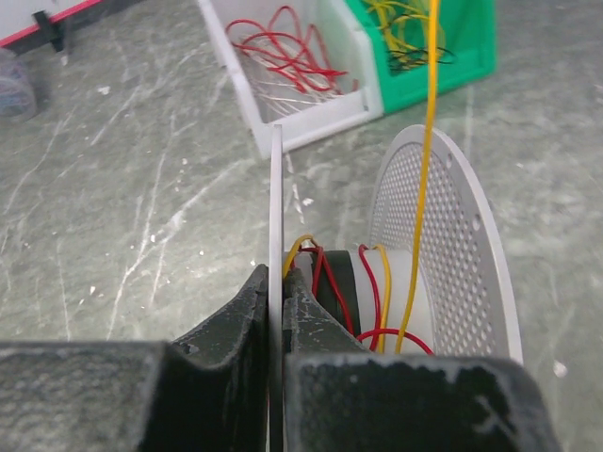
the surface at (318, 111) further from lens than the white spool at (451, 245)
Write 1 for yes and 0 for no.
1
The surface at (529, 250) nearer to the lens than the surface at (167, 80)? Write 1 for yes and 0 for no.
1
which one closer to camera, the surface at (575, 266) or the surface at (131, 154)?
the surface at (575, 266)
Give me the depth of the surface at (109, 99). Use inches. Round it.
approximately 17 inches
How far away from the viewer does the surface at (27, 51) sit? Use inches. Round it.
approximately 18 inches
